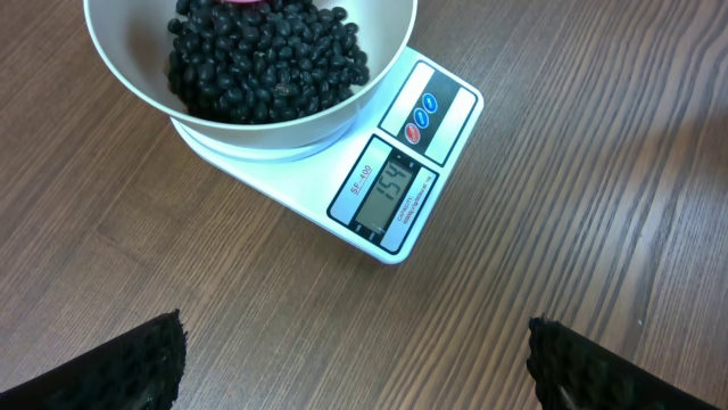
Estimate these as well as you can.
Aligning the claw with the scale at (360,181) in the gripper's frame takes 0.3 centimetres to the left and 2.4 centimetres down.
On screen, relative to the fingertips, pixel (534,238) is higher.
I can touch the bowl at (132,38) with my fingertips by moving 12.8 centimetres to the left, 6.7 centimetres up and 15.2 centimetres forward.
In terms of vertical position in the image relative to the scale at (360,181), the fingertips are further down.
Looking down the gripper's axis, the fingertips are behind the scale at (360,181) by 16.4 centimetres.
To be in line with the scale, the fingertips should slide 0.3 centimetres to the left.
